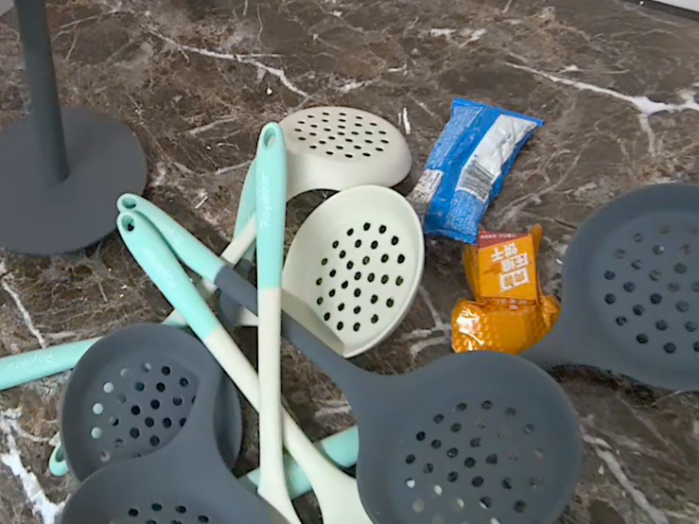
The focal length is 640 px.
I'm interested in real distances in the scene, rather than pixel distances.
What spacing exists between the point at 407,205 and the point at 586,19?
25.4 centimetres

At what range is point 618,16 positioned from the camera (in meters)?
0.534

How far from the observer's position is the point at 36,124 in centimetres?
41.3

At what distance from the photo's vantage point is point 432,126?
0.490 m

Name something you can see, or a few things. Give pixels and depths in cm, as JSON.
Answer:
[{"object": "dark grey skimmer", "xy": [467, 454], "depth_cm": 32.7}]

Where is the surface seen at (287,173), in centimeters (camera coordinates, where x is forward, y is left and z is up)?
(39.6, 4.1, 5.2)

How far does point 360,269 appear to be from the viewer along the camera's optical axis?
0.395m

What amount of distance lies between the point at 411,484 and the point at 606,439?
107 mm

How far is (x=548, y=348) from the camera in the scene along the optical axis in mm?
385

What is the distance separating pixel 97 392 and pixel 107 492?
0.063 m

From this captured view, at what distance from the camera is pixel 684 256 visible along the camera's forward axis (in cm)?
38.8

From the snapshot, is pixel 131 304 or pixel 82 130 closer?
pixel 131 304

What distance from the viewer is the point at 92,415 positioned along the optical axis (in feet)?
1.148

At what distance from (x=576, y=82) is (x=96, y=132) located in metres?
0.376

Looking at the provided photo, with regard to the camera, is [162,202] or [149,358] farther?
[162,202]

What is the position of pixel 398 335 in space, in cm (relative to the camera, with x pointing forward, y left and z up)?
(40.2, -2.6, -4.0)

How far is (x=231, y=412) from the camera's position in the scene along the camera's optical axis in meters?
0.361

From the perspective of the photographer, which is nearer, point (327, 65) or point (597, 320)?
point (597, 320)
